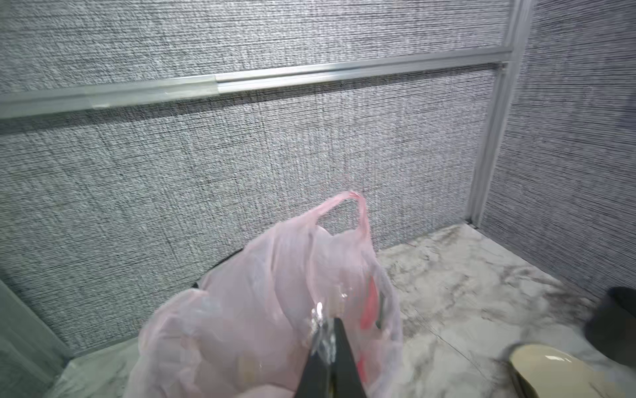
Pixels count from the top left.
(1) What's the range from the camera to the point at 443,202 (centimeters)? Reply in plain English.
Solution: The range from the camera to the point at 443,202 is 72.1 cm.
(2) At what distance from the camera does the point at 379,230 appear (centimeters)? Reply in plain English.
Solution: From the viewpoint of this photo, the point at 379,230 is 66.8 cm away.
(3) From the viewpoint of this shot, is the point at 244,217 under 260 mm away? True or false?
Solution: false
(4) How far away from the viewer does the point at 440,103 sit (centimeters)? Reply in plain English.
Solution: Measured from the camera, the point at 440,103 is 58.4 cm away.
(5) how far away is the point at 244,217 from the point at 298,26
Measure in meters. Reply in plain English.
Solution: Measured in 3D, the distance from the point at 298,26 to the point at 244,217 is 0.394 m.
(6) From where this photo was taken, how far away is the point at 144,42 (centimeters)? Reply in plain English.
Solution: Measured from the camera, the point at 144,42 is 36.3 cm away.
